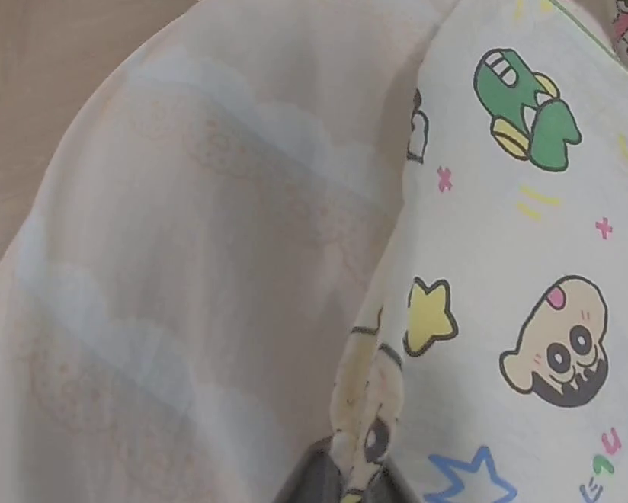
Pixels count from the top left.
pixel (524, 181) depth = 11.1 cm.
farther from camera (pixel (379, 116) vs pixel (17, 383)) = Pixel (379, 116).
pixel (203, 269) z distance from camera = 10.1 cm.
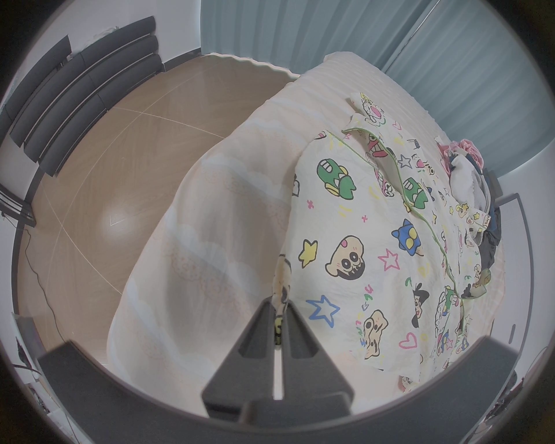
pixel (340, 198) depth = 12.7 cm.
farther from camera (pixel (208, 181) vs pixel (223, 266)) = Pixel (208, 181).
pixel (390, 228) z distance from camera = 14.3 cm.
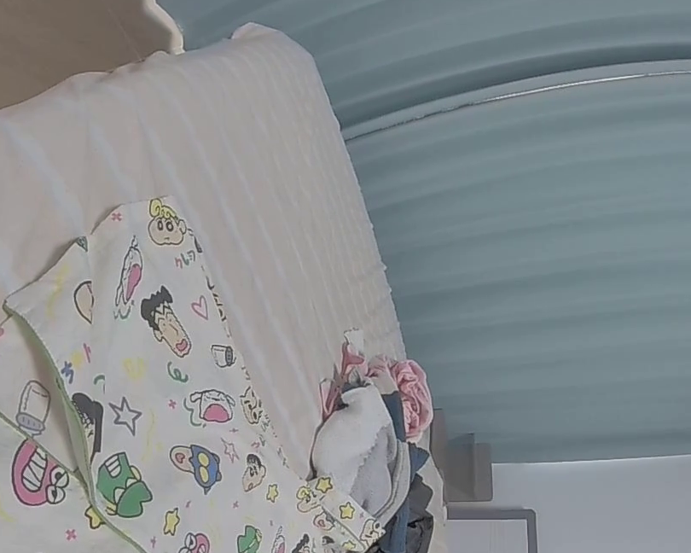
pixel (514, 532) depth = 180.9 cm.
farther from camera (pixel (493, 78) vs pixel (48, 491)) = Pixel (493, 78).
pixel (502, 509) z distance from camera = 194.0 cm.
